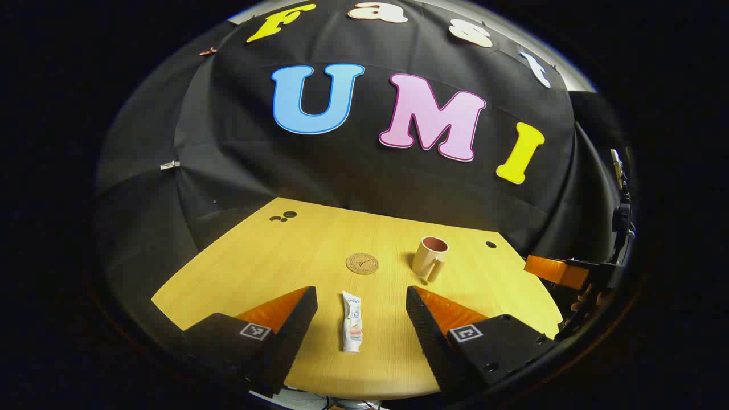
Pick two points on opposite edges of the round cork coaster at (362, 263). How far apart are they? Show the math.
Actual size ≈ 9.1 cm
Opposite edges: (345, 263), (378, 263)
Apparent size = 378 - 345 = 33 px
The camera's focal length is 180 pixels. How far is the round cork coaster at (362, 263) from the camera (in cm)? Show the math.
Depth = focal length * actual size / apparent size = 180 * 9.1 / 33 = 49.6 cm
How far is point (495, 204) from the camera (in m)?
0.663
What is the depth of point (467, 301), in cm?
35.7
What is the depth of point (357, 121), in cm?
56.0
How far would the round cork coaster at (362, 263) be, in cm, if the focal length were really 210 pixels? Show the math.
Depth = focal length * actual size / apparent size = 210 * 9.1 / 33 = 57.9 cm
